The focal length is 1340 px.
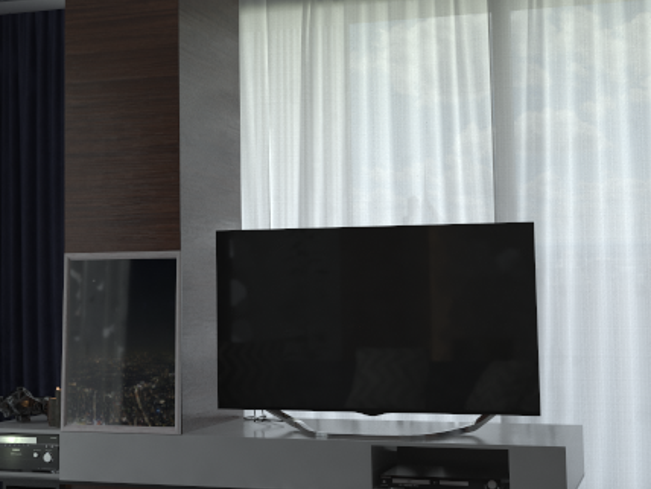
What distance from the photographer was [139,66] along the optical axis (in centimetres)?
530

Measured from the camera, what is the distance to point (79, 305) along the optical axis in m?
5.30

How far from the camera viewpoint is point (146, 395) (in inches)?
205

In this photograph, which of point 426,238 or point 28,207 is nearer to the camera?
point 426,238

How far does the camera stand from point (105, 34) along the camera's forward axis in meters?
5.34

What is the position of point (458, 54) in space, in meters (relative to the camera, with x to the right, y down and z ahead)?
(0.63, -0.91, 6.48)

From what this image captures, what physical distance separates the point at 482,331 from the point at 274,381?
82 centimetres

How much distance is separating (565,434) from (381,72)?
7.19 feet

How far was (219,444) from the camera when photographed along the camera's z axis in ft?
16.7

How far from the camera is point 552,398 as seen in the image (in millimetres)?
6315

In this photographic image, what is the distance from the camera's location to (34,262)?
22.8 ft

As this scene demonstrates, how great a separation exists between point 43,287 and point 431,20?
2.38 metres

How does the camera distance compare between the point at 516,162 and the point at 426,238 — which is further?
the point at 516,162

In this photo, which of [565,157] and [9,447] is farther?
[565,157]

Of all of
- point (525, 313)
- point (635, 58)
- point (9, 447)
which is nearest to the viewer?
point (525, 313)

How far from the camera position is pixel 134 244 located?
527 centimetres

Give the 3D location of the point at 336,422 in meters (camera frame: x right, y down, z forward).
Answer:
(0.04, 0.74, 5.70)

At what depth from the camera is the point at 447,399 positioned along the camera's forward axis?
510cm

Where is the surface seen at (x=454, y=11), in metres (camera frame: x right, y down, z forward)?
(0.62, -1.12, 6.54)

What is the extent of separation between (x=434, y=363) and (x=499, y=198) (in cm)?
150

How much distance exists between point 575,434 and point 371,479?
2.75ft

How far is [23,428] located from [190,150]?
51.7 inches

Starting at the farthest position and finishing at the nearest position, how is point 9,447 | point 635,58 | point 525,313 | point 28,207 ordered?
1. point 28,207
2. point 635,58
3. point 9,447
4. point 525,313
